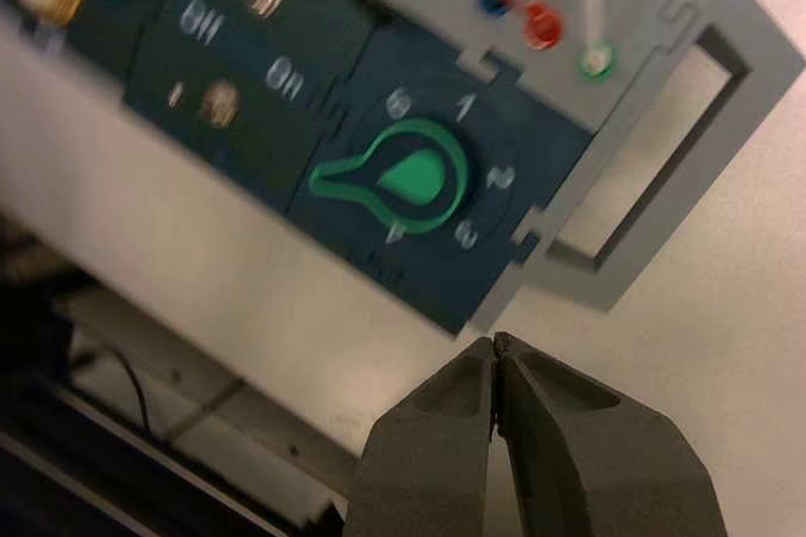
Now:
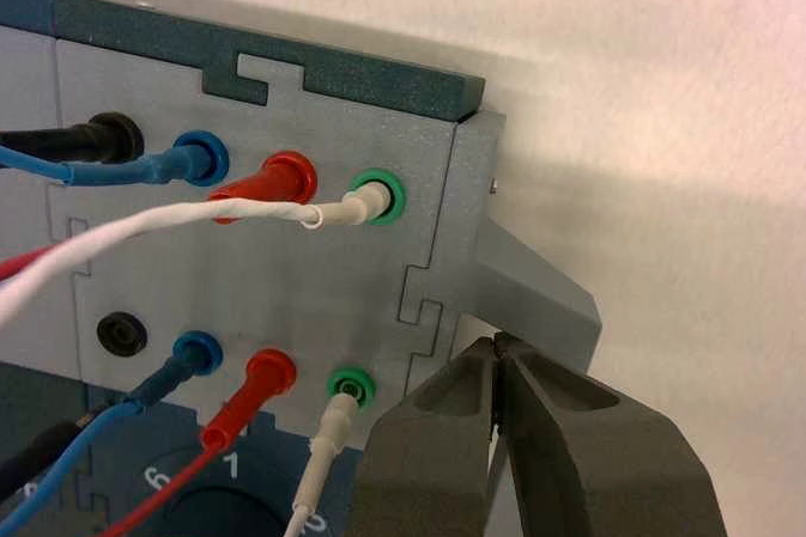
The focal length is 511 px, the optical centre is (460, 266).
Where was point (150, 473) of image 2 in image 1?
[393, 97]
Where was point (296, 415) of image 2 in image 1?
[540, 74]
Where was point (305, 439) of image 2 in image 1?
[536, 99]
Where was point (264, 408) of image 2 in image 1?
[521, 58]
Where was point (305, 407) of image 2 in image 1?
[551, 69]
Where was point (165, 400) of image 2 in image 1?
[448, 31]
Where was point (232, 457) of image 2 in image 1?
[469, 99]
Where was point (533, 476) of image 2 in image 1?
on the gripper
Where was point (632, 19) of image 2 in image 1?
out of view
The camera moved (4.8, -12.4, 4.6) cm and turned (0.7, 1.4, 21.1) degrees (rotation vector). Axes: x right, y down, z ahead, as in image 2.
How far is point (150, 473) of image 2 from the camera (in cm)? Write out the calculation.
Same point in image 1: (393, 97)
Lens distortion: small
Without the rotation = (393, 97) rotated by (-0.7, -1.4, -21.1) degrees = (325, 141)
Parallax in y = 141 - 473 = -332 px
Pixels from centre = 141 - 266 = -125 px
Depth = (focal length × move down - pixels from centre × move ahead) / parallax = (511 × (-12.4) - (-125) × 4.6) / (-332) = (-6336.4 - (-575)) / (-332) = -5761.4 / (-332) = 17.4 cm
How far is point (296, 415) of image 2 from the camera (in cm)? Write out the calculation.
Same point in image 1: (540, 74)
Lens distortion: small
Without the rotation = (540, 74) rotated by (-0.7, -1.4, -21.1) degrees = (454, 68)
Parallax in y = 68 - 415 = -347 px
Pixels from centre = 68 - 266 = -198 px
Depth = (focal length × move down - pixels from centre × move ahead) / parallax = (511 × (-12.4) - (-198) × 4.6) / (-347) = (-6336.4 - (-910.8)) / (-347) = -5425.6 / (-347) = 15.6 cm
